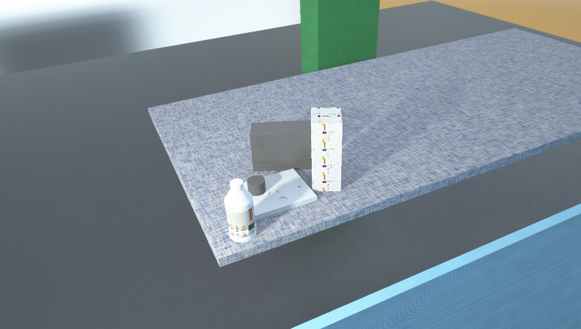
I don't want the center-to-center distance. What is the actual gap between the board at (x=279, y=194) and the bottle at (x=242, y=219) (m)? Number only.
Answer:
0.02
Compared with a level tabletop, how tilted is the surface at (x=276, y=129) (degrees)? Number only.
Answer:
1
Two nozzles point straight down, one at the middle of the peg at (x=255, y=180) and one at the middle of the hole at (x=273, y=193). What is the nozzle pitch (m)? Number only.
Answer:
0.05
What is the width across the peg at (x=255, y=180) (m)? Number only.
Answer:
0.05
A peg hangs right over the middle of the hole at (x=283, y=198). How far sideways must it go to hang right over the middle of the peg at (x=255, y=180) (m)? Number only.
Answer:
0.08
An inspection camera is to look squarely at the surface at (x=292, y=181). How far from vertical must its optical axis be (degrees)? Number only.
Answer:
0
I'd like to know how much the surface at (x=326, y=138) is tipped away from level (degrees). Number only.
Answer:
90
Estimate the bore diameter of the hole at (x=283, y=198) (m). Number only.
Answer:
0.02
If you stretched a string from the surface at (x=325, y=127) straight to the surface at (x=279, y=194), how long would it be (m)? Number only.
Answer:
0.23
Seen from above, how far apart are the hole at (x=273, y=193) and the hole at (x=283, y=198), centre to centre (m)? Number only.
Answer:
0.03
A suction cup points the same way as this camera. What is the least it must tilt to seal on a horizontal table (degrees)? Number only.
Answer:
57
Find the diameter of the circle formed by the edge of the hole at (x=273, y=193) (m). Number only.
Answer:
0.03
